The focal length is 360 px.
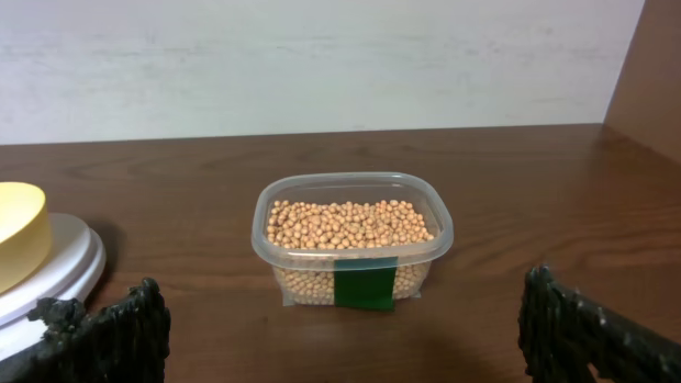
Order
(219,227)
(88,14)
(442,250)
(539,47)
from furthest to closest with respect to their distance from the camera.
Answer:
(539,47) > (88,14) > (219,227) > (442,250)

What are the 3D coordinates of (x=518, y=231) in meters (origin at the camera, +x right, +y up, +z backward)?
(0.195, -0.043, -0.392)

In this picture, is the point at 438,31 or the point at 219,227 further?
the point at 438,31

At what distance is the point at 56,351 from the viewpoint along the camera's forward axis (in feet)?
0.211

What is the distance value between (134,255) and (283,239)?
0.182 metres

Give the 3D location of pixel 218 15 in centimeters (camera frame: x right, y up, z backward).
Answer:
(-17.9, 25.6, -51.0)

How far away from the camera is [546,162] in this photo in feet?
1.726

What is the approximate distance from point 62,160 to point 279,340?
48.3 cm

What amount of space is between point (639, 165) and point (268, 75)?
0.573 m

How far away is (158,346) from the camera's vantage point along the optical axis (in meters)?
0.092

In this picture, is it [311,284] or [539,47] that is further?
[539,47]

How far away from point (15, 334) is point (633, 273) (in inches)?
20.34

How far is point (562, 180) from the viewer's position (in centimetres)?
48.6

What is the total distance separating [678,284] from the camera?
1.070ft

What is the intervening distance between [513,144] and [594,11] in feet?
0.804

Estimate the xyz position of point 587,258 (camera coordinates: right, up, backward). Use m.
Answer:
(0.244, -0.066, -0.355)

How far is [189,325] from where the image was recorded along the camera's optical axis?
28.6cm

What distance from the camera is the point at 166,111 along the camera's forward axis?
22.54 inches

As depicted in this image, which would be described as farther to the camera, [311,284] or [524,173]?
[524,173]

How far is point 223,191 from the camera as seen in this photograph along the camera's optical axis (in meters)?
0.458

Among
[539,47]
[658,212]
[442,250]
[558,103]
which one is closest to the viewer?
[442,250]

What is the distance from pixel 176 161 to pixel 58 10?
26.1 centimetres

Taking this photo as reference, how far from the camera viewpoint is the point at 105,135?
0.581 meters
